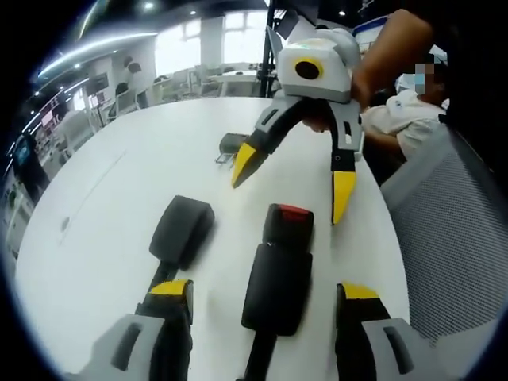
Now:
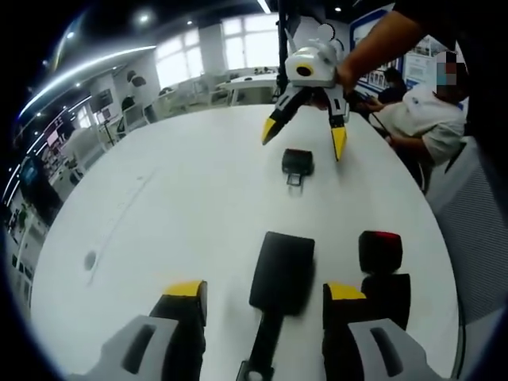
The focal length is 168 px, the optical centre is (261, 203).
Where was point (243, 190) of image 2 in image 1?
[184, 166]
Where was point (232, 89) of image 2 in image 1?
[221, 81]
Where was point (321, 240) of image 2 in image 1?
[230, 209]
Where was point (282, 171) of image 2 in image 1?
[221, 152]
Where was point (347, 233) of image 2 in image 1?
[259, 206]
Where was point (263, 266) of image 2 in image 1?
[165, 217]
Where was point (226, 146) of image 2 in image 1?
[187, 132]
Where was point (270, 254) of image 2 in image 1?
[173, 209]
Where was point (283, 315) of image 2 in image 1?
[178, 265]
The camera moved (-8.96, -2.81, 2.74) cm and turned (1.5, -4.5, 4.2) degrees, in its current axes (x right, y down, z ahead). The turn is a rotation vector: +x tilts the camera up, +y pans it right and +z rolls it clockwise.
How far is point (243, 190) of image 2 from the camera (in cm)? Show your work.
Match in image 1: (184, 166)
Lens distortion: too large to triangulate
Estimated depth ≈ 24.8 cm
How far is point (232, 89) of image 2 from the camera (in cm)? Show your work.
Match in image 1: (221, 81)
Lens distortion: too large to triangulate
Estimated depth ≈ 147.1 cm
